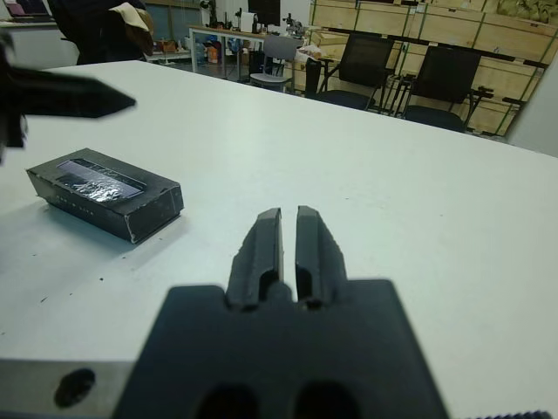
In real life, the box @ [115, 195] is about 12 cm long.
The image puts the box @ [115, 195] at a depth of 19 cm.
